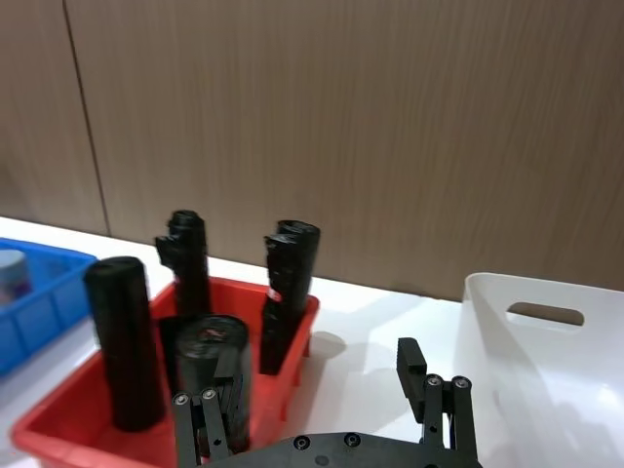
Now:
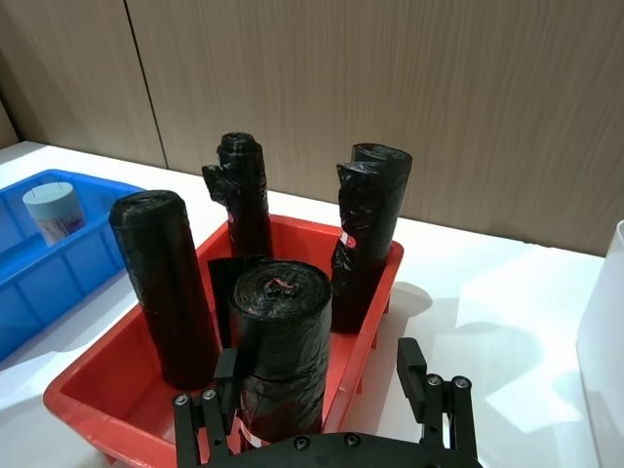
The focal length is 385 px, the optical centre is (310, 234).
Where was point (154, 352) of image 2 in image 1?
[105, 398]
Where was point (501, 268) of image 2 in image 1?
[401, 317]
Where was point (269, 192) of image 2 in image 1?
[209, 258]
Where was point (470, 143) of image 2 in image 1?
[372, 218]
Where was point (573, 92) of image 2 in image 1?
[440, 182]
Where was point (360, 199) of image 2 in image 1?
[282, 262]
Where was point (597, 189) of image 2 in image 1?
[466, 253]
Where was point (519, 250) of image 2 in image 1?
[416, 302]
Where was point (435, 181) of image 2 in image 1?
[348, 248]
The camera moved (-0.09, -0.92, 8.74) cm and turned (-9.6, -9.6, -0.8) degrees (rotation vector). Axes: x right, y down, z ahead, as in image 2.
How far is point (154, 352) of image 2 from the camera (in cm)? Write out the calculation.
In image 1: (105, 398)
Lens distortion: small
Without the rotation = (105, 398) rotated by (9.6, 9.6, 0.8) degrees = (188, 316)
Shift in y = 316 − 352 = -36 px
Pixels from centre = 316 − 234 = 82 px
Depth = (focal length × move down − pixels from centre × move ahead) ÷ shift = (385 × (-0.92) − 82 × 8.74) ÷ (-36) = (-354.2 − 716.68) ÷ (-36) = -1070.88 ÷ (-36) = 29.7 cm
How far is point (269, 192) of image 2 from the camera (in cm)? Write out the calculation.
In image 1: (209, 258)
Lens distortion: small
Without the rotation = (209, 258) rotated by (9.6, 9.6, 0.8) degrees = (276, 192)
Shift in x = 276 − 269 = 7 px, too small to triangulate
Depth ≈ 60.1 cm
